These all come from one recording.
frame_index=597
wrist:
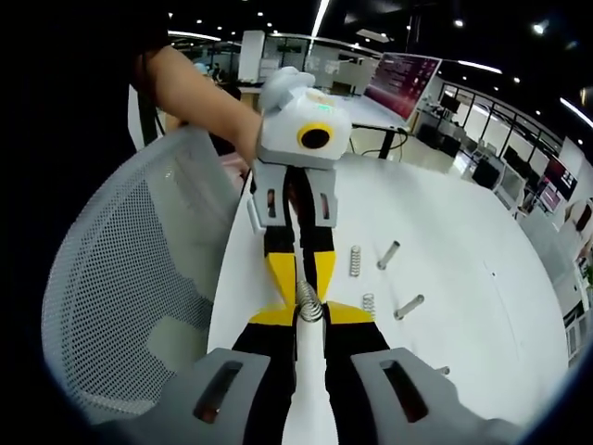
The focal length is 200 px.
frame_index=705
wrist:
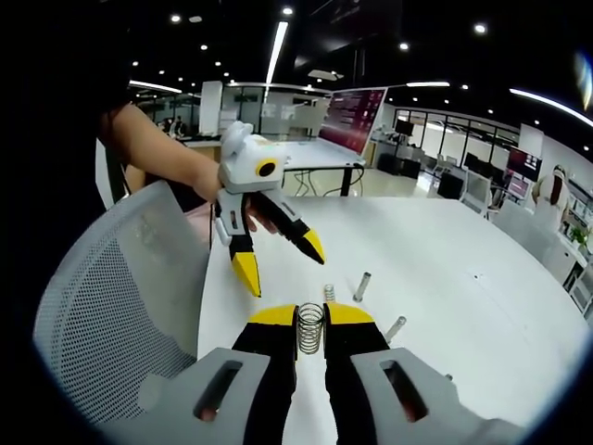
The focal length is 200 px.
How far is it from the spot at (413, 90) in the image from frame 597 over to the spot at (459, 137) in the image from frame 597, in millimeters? 5522 mm
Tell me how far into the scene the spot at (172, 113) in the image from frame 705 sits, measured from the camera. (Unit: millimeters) 4375 mm
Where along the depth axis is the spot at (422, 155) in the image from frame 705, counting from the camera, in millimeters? 4878 mm
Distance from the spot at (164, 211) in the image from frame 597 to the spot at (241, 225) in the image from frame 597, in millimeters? 141 mm
